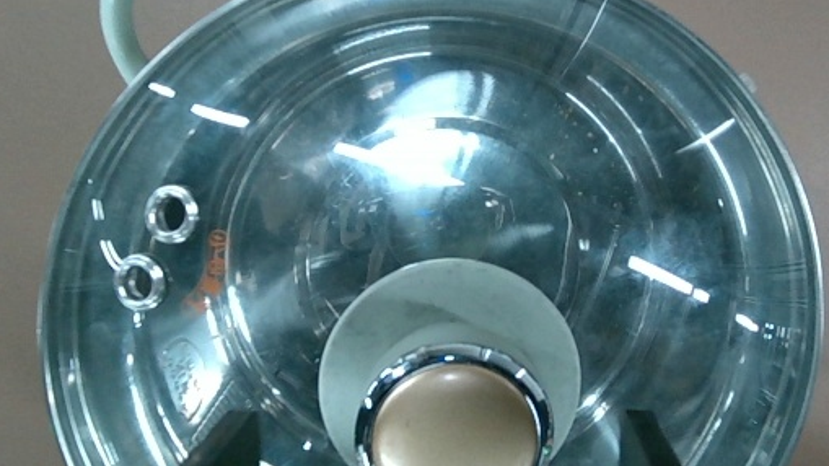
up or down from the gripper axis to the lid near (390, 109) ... up
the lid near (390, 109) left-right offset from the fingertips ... 2.0 cm to the left
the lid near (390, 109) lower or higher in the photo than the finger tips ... higher
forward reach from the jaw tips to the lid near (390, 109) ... 5.0 cm
